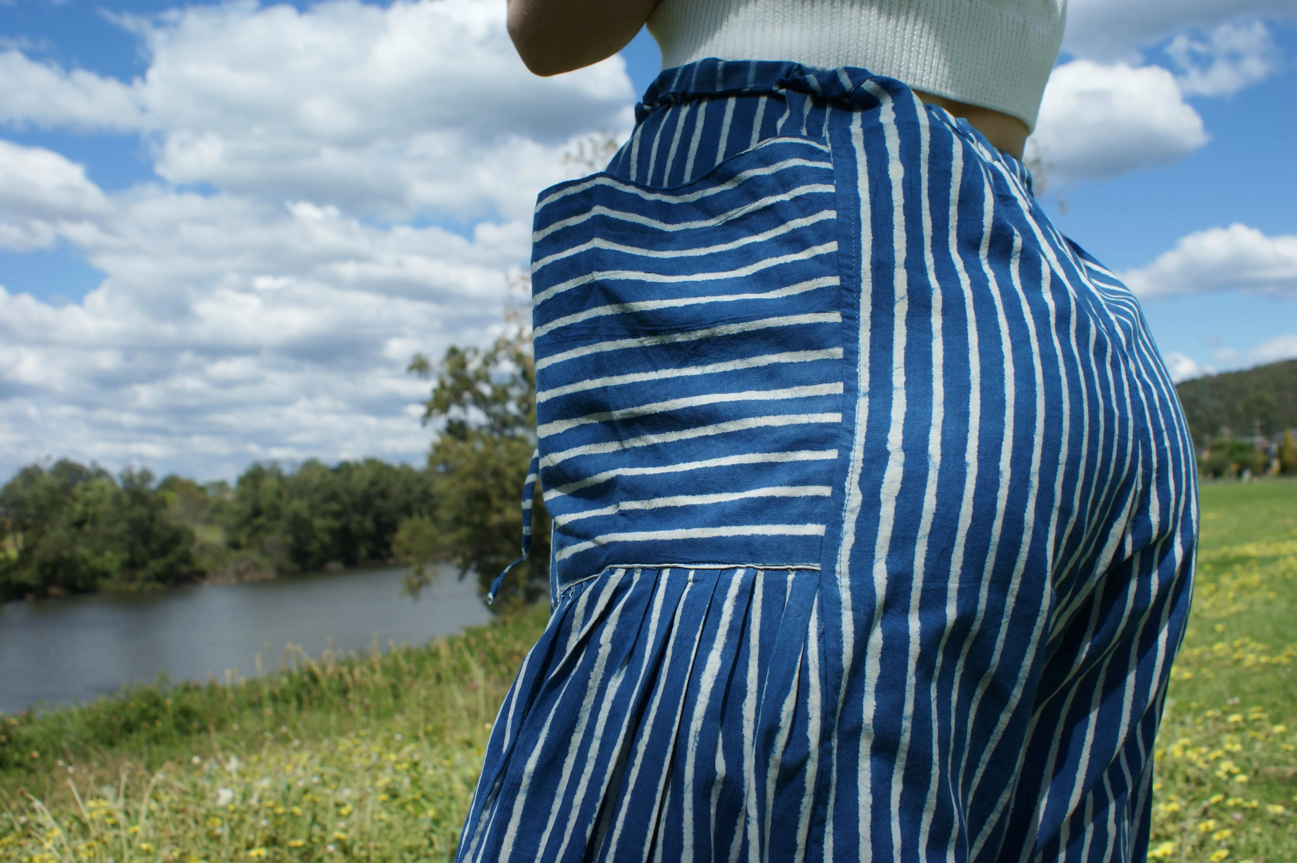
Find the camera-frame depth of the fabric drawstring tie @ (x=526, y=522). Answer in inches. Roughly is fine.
around 32 inches

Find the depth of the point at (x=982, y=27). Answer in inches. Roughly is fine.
around 30 inches

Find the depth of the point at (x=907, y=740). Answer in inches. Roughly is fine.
around 23 inches

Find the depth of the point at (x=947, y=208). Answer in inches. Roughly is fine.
around 26 inches

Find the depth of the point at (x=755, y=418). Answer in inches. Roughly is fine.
around 25 inches

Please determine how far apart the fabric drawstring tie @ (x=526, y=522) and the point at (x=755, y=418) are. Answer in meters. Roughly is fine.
around 0.26 meters

